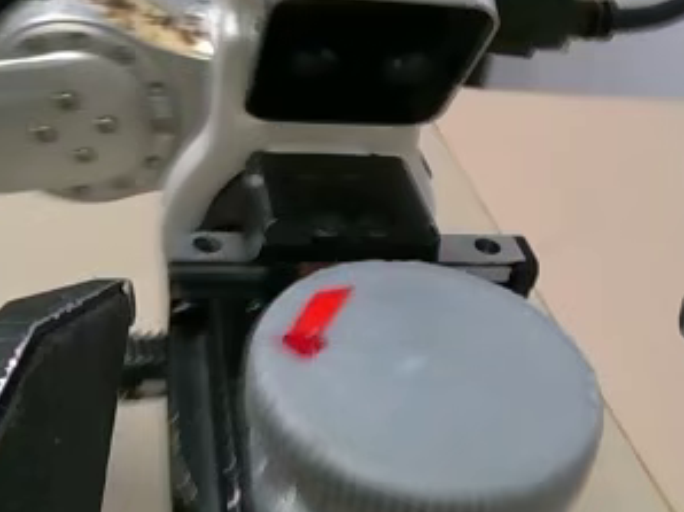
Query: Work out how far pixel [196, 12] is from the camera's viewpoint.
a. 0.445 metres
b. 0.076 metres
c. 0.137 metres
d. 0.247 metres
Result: d
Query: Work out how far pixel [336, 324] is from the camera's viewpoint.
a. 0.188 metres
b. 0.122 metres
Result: b
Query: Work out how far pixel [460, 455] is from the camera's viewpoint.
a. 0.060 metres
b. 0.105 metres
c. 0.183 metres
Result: b
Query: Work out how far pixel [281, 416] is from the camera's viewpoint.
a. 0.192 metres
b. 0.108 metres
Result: b
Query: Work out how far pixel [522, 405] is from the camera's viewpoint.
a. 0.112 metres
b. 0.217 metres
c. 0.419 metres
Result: a
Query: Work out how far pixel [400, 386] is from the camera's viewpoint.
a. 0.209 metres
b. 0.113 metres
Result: b
